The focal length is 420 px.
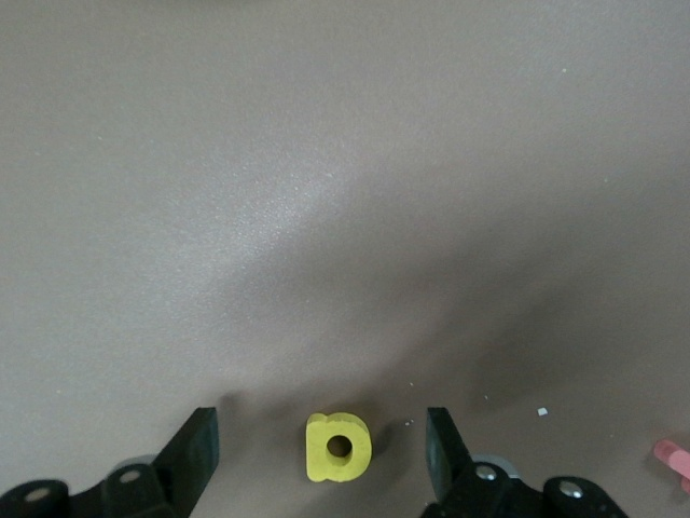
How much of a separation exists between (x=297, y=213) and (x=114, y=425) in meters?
0.11

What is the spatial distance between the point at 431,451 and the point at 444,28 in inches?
6.07

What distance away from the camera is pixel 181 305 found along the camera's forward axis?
0.16 m

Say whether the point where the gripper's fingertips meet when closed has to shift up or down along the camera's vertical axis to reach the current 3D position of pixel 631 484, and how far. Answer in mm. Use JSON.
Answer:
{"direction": "down", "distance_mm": 26}

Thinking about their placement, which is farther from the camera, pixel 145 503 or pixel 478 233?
pixel 478 233

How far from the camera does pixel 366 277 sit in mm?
162

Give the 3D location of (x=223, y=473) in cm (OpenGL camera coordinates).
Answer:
(-5.0, -8.3, -16.5)

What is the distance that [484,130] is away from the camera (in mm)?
159

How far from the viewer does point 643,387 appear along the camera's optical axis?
164mm

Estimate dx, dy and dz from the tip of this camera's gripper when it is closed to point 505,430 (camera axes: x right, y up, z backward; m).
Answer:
(0.072, -0.004, 0.000)

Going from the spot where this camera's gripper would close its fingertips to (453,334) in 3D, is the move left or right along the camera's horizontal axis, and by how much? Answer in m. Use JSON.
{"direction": "right", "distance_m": 0.051}

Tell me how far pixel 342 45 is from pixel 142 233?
0.345 ft

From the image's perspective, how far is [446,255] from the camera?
0.531 feet

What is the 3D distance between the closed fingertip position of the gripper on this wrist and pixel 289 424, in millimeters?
13

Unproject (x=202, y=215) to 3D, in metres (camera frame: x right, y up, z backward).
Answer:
(-0.056, 0.019, -0.161)

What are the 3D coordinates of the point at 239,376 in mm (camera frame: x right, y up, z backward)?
(-43, -44, -164)

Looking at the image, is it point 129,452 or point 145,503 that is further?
point 129,452

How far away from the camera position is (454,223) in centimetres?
16.1

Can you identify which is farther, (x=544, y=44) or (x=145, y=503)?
(x=544, y=44)

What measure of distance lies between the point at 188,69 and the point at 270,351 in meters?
0.11

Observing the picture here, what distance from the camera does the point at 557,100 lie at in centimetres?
15.9

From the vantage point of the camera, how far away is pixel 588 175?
0.526ft

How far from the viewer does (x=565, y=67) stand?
15.8 centimetres

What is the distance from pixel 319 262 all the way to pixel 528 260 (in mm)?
81
